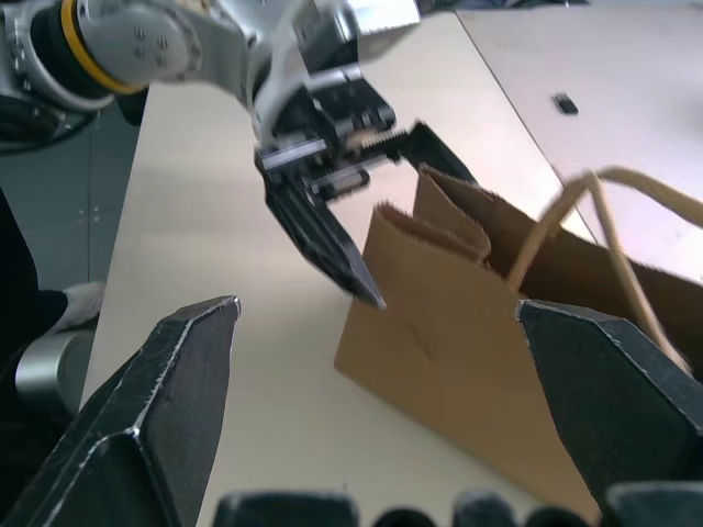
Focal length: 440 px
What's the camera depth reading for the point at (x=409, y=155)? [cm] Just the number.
24.7
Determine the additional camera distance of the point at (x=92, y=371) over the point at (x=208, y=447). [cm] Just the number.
18.8
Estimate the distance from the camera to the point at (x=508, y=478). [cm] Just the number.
23.7
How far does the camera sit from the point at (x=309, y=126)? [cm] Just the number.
20.9
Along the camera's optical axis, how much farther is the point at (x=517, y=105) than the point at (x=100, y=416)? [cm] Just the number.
40.8
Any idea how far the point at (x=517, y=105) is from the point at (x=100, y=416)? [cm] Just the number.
49.9
